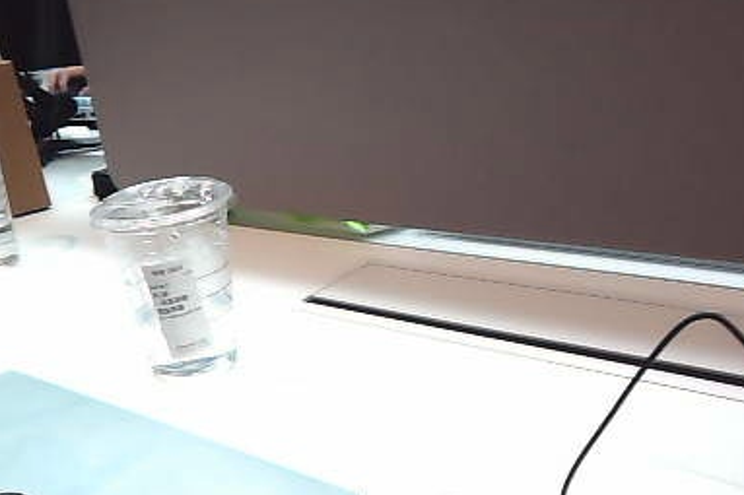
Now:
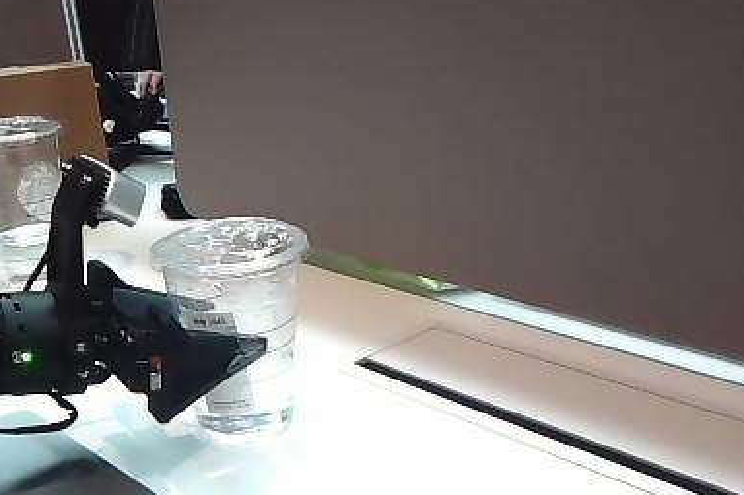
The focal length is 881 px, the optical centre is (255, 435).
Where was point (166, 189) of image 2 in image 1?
[96, 175]
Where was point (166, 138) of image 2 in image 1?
[83, 131]
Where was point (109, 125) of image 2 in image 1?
[29, 122]
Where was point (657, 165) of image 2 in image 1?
[547, 90]
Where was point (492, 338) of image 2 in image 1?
[421, 266]
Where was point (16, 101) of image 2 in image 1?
out of view
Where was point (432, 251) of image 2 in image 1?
[354, 191]
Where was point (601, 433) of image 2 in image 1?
[526, 327]
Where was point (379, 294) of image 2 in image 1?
[314, 243]
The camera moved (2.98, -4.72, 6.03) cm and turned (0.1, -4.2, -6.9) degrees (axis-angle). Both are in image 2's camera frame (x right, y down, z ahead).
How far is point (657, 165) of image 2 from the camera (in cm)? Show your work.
Match in image 1: (547, 90)
Lens distortion: small
Corrected for the turn = (547, 90) rotated by (-0.1, 4.2, 6.9) degrees = (661, 124)
Parallax in y = 124 − 165 = -41 px
Pixels from centre = 124 − 435 = -311 px
Depth = (focal length × move down − pixels from centre × move ahead) ÷ parallax = (881 × (-4.72) − (-311) × 6.03) ÷ (-41) = (-4158.32 − (-1875.33)) ÷ (-41) = -2282.99 ÷ (-41) = 55.7 cm
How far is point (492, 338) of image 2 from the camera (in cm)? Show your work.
Match in image 1: (421, 266)
Lens distortion: small
Corrected for the turn = (421, 266) rotated by (-0.1, 4.2, 6.9) degrees = (508, 290)
Parallax in y = 290 − 338 = -48 px
Pixels from centre = 290 − 435 = -145 px
Depth = (focal length × move down − pixels from centre × move ahead) ÷ parallax = (881 × (-4.72) − (-145) × 6.03) ÷ (-48) = (-4158.32 − (-874.35)) ÷ (-48) = -3283.97 ÷ (-48) = 68.4 cm
